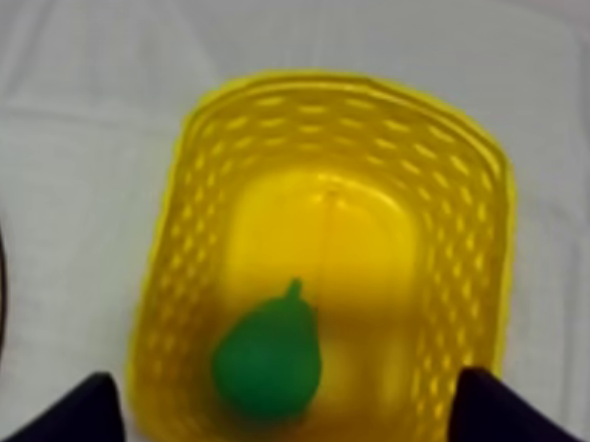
the pear at (269, 359) width estimate ... 66mm
the yellow basket at (169, 275) distance from lens ... 304mm
